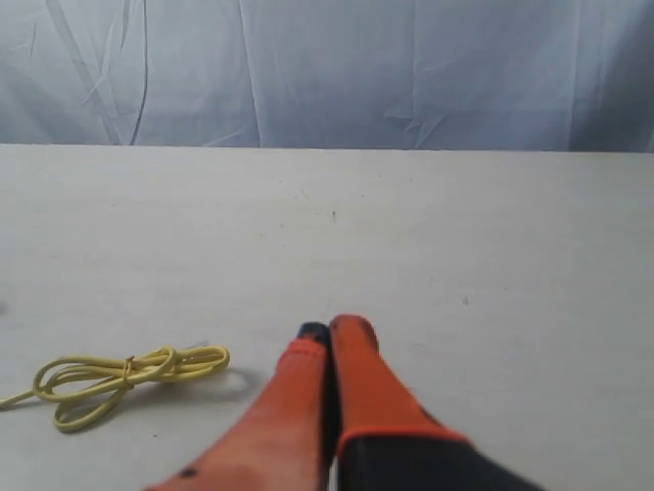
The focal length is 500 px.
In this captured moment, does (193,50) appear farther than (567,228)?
Yes

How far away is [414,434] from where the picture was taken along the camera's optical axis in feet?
0.234

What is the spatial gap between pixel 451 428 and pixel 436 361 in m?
0.054

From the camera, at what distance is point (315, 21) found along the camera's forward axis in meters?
0.728

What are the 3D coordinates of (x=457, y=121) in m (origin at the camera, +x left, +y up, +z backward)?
(-0.197, 0.154, -0.755)

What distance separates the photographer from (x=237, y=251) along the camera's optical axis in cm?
49.0

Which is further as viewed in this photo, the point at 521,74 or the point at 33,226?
the point at 521,74

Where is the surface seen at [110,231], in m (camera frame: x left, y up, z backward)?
(0.224, -0.008, -0.529)

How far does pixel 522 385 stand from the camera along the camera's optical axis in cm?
33.8

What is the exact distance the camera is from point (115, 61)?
817mm

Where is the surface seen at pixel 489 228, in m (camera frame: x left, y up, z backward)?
(-0.164, -0.004, -0.504)

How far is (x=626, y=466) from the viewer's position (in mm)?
287

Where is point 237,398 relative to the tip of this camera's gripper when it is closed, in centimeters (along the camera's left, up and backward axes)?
(6.0, -8.3, -21.8)

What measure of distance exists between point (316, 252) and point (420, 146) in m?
0.372

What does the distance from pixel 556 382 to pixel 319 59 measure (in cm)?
56.5

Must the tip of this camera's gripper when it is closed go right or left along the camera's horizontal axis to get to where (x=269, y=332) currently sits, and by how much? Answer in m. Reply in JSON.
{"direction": "left", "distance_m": 0.045}

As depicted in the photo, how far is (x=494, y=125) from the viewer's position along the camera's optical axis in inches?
29.39

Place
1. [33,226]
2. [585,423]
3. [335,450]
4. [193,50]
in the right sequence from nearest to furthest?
1. [335,450]
2. [585,423]
3. [33,226]
4. [193,50]

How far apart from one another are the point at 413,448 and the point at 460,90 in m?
0.726

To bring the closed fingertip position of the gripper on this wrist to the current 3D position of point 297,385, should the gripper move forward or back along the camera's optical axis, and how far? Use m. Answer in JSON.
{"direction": "back", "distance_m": 0.033}

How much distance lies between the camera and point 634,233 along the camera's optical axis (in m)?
0.486

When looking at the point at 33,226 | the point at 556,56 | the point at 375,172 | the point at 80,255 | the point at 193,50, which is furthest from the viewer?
the point at 193,50

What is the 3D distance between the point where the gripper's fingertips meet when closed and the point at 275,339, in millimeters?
273

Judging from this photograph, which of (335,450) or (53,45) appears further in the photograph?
(53,45)

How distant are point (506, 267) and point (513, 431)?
171 millimetres

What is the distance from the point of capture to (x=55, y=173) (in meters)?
0.662

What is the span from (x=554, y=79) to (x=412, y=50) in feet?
0.652
